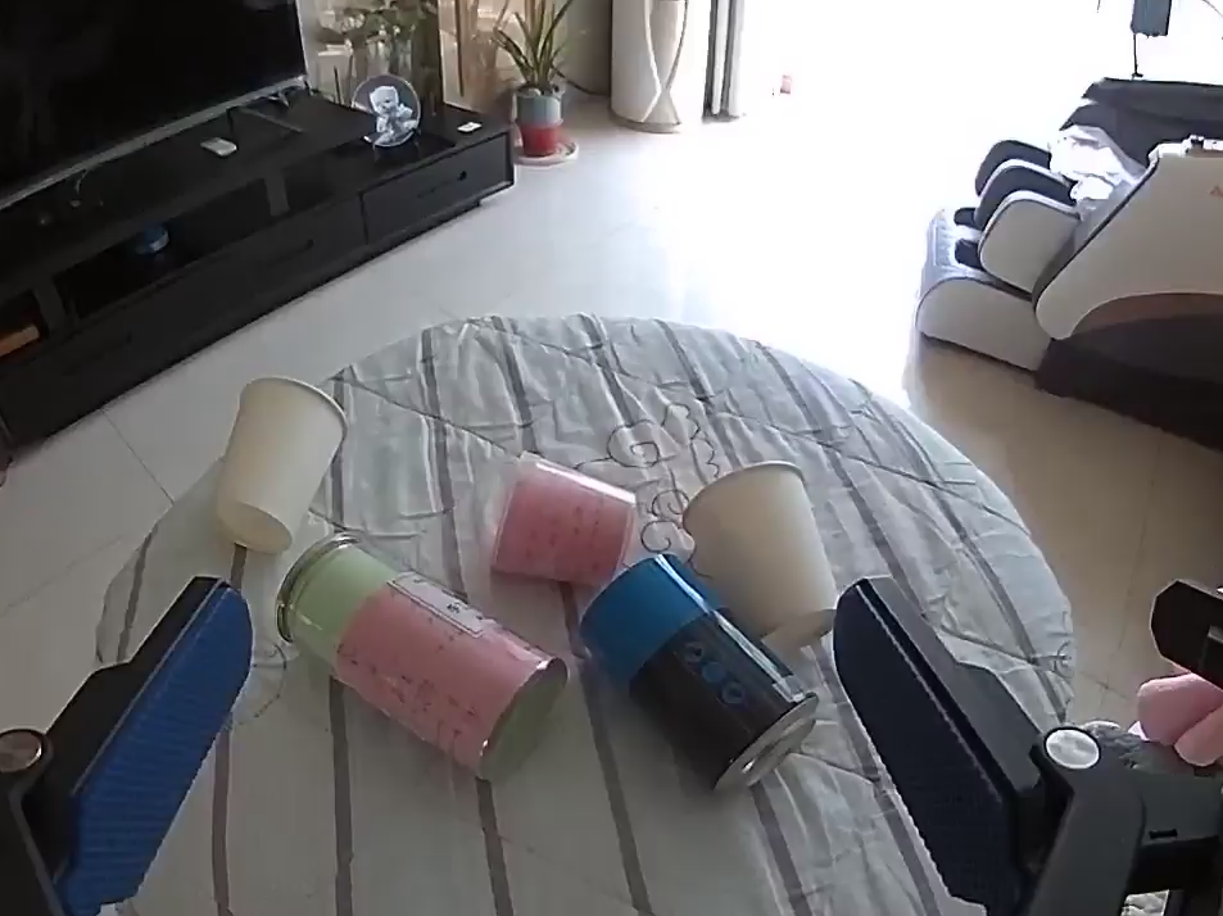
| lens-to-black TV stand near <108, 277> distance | 157.6 cm |
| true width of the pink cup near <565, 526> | 6.9 cm |
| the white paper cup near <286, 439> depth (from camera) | 44.5 cm |
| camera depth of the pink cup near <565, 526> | 40.2 cm |
